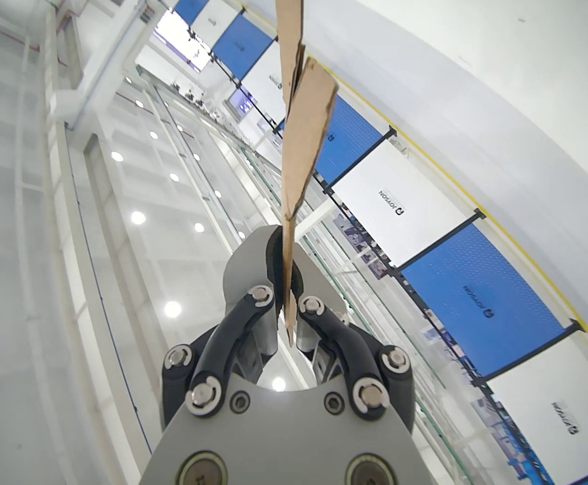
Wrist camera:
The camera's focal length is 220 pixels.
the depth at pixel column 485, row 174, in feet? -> 5.6ft.
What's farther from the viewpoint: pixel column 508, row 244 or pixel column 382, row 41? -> Pixel column 508, row 244.
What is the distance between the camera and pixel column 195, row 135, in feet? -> 21.7ft.
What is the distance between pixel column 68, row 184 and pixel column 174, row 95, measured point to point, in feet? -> 11.9ft.
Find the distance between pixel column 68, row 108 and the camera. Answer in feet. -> 15.2ft.
